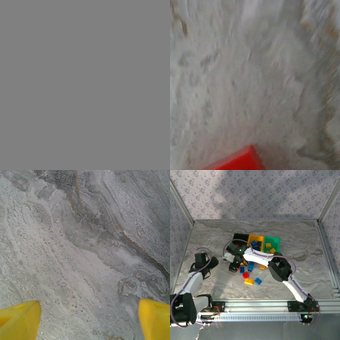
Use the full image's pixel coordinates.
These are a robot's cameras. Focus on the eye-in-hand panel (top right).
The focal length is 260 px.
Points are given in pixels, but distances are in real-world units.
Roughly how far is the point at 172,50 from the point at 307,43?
0.058 m

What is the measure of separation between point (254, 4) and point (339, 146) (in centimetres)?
7.0

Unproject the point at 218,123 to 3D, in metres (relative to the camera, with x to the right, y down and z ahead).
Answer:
(-0.016, 0.017, 0.111)

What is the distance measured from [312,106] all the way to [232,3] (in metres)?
0.056

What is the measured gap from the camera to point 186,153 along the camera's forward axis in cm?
11.1

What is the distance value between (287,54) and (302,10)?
0.019 metres

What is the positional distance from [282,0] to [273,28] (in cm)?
1.2

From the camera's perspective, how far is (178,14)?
0.114 meters

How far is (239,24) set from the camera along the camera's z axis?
0.112 metres

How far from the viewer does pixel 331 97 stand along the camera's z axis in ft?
0.357

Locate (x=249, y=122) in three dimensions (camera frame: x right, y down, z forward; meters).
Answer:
(-0.002, 0.016, 0.110)

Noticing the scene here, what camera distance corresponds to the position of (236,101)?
11.1 cm

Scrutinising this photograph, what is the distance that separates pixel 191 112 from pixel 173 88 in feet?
0.044

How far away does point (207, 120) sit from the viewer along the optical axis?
4.36 inches

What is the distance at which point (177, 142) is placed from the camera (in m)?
0.111

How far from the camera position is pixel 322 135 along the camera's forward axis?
10.8 cm

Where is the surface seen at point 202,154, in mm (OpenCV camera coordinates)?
(-23, 31, 110)

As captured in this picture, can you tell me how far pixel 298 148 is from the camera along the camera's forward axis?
108 mm
